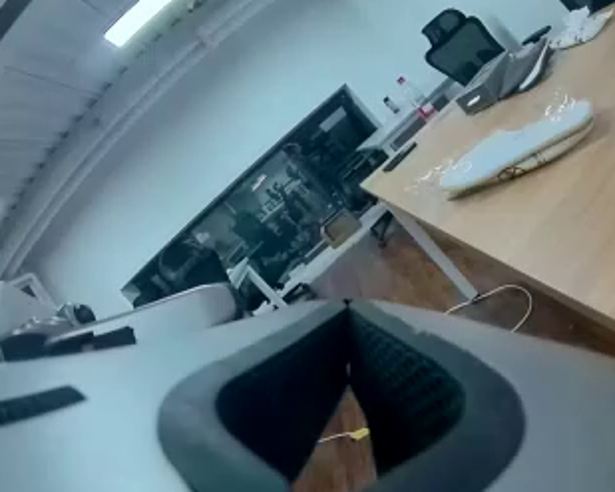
Next: depth of point (243, 164) minus depth of the bag at (516, 146).

Roughly 9.1 ft.

Next: depth of point (303, 186) minus depth of point (462, 287).

Roughly 6.4 ft.

Next: depth of point (305, 30) minus depth of point (486, 311).

Roughly 4.7 ft.

From the camera, how far is point (325, 194)?

Roughly 10.3 ft.

Along the viewing direction, how far away is point (148, 236)?

Roughly 11.1 ft.

